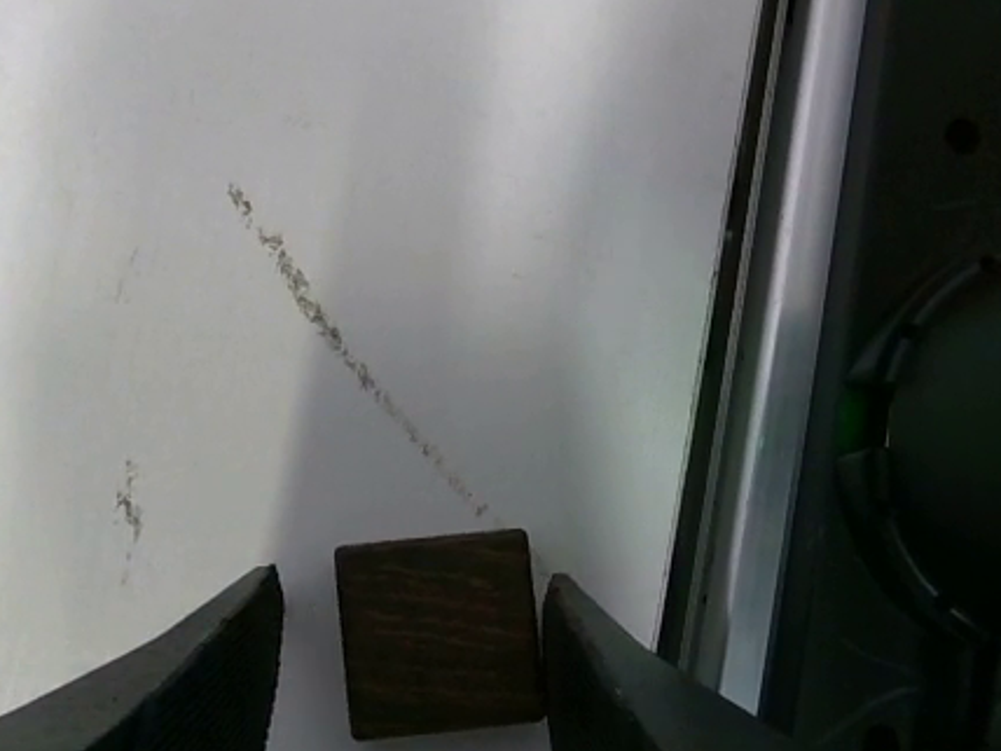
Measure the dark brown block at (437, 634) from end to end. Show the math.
Actual size ≈ 2.9 cm
Endpoints: (344, 644), (535, 625)
Apparent size = sqrt((535 - 344)^2 + (644 - 625)^2) = 192 px
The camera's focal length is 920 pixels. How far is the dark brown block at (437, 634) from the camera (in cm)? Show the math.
Depth = focal length * actual size / apparent size = 920 * 2.9 / 192 = 13.9 cm
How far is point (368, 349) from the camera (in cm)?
15.6
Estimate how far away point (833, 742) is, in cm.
14.1
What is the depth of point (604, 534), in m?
0.156
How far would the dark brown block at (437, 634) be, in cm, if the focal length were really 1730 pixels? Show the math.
Depth = focal length * actual size / apparent size = 1730 * 2.9 / 192 = 26.1 cm
